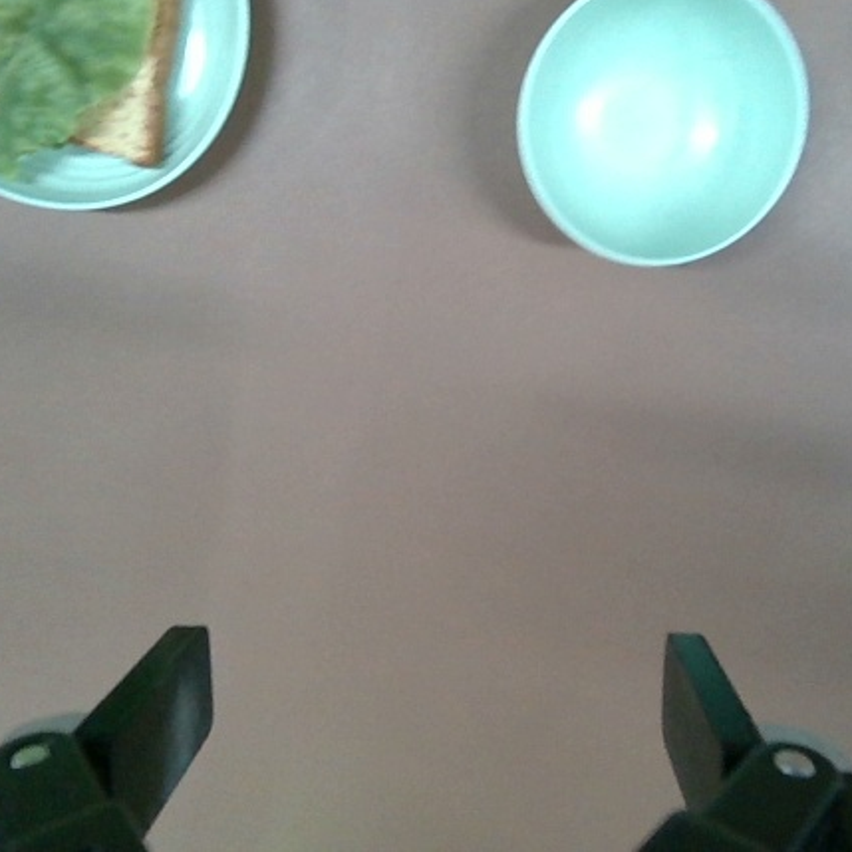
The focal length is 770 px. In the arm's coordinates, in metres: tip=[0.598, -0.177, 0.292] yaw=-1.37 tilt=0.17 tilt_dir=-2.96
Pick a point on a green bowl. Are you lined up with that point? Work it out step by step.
Green bowl: at (664, 92)
Where the gripper would land: (470, 362)
Gap right in the image ≈ 0.105 m
Gap up in the image ≈ 0.147 m
Image right, in the arm's axes = (cos(yaw), sin(yaw)) = (cos(-1.37), sin(-1.37)) = (0.199, -0.980)
Image up, in the arm's axes = (-sin(yaw), cos(yaw)) = (0.980, 0.199)
Move = gap right · image right + gap up · image up = 0.105 · (0.199, -0.980) + 0.147 · (0.980, 0.199) = (0.165, -0.074) m
Target = tip + move = (0.598, -0.177) + (0.165, -0.074) = (0.763, -0.251) m
Distance to move = √(0.165² + (-0.074)²) = 0.181 m
Lined up (within 0.02 m)? 0.181 ≥ 0.02, so no
